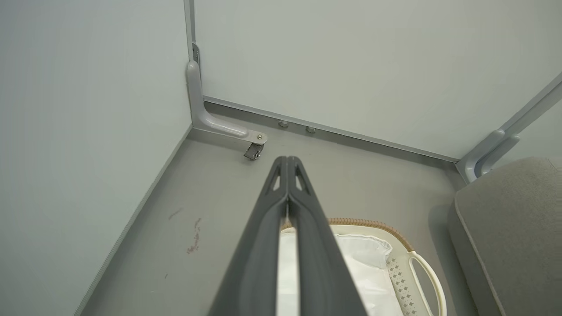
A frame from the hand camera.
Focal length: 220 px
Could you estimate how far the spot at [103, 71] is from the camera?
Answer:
Maybe 9.6 inches.
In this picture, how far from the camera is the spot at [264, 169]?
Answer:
Depth: 24.6 inches.
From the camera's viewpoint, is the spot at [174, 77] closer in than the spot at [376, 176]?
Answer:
yes
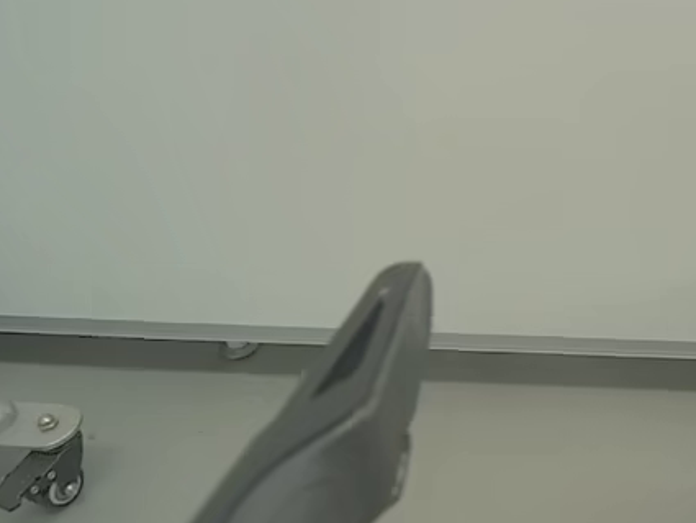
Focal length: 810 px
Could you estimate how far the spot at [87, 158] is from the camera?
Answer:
Maybe 27.8 inches.
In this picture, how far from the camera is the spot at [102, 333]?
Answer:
Depth: 32.6 inches.
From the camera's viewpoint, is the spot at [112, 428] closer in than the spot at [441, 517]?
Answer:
no
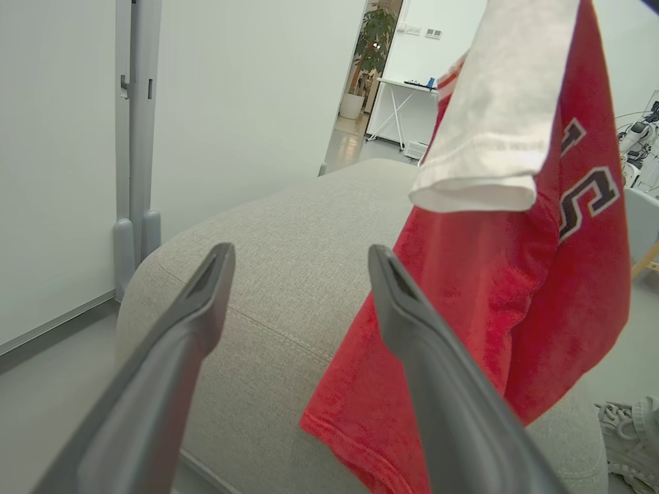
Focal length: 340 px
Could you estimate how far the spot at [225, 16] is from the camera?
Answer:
Maybe 25.3 inches.
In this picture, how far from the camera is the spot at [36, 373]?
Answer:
Depth: 20.3 inches.
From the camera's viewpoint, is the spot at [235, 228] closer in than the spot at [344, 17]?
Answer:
yes
